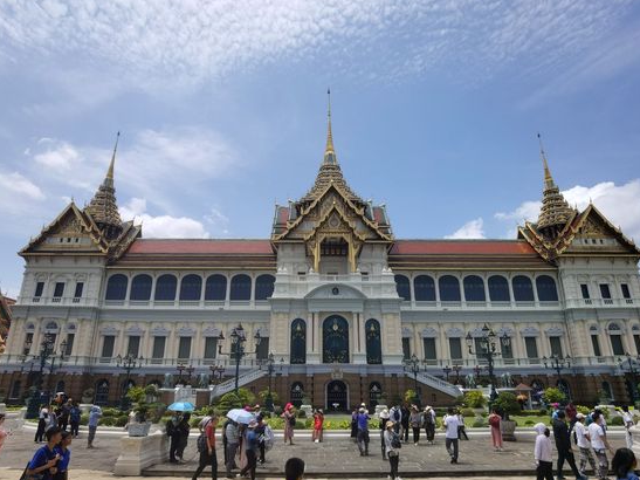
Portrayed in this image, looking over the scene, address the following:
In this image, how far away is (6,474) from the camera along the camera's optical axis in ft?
36.0

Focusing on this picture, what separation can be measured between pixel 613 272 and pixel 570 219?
6785mm

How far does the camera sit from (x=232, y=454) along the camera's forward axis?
10947 mm

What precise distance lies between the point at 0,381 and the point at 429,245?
40052 millimetres

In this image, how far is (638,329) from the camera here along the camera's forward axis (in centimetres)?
3713

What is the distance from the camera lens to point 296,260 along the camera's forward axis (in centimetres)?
3793

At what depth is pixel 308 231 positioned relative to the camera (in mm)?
38685

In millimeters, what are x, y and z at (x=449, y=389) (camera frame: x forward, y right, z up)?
(29918, 9127, -10512)

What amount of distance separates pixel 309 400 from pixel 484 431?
13268mm

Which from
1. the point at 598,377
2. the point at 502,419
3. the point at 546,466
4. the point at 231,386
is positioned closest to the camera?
the point at 546,466

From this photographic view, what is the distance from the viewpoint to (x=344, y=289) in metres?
33.9

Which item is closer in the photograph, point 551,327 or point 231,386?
point 231,386

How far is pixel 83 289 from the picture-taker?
38.0m

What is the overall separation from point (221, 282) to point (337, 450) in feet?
86.4

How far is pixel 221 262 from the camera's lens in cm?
4012

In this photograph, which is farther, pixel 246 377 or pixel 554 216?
pixel 554 216

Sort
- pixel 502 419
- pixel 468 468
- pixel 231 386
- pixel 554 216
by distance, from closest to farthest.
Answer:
pixel 468 468
pixel 502 419
pixel 231 386
pixel 554 216

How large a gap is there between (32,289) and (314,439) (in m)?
32.8

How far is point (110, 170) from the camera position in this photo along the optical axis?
165 feet

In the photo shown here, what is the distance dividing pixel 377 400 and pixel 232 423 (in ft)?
71.3

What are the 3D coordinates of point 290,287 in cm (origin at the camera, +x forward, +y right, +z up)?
(3485, -241, -391)

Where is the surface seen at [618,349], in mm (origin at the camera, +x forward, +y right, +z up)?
(36527, 25466, -9364)

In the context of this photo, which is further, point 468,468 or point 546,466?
point 468,468
